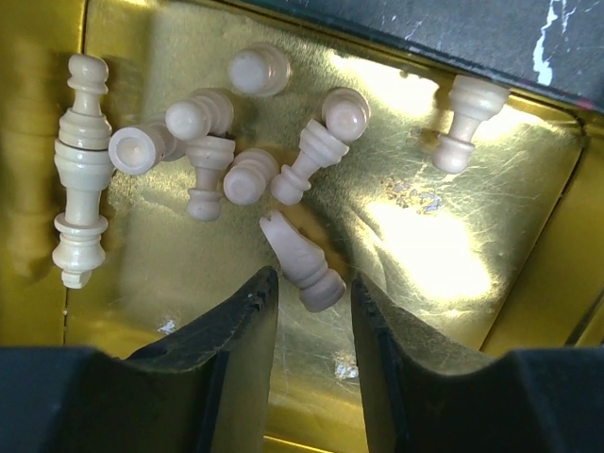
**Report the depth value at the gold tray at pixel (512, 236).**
Measured from the camera, the gold tray at pixel (512, 236) is 5.7 in away.

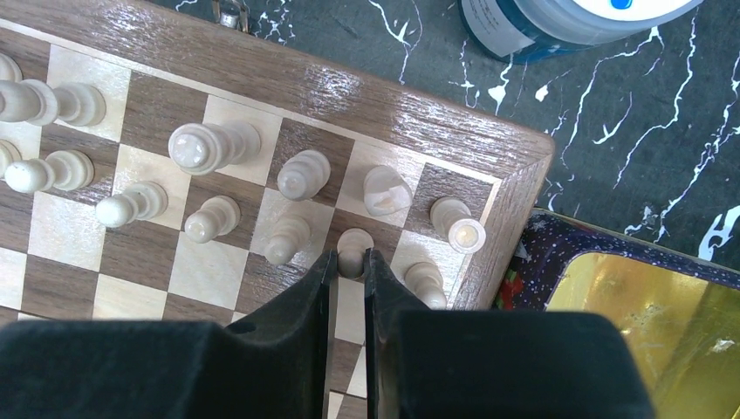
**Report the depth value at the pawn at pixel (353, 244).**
Measured from the camera, the pawn at pixel (353, 244) is 6.0 in away.

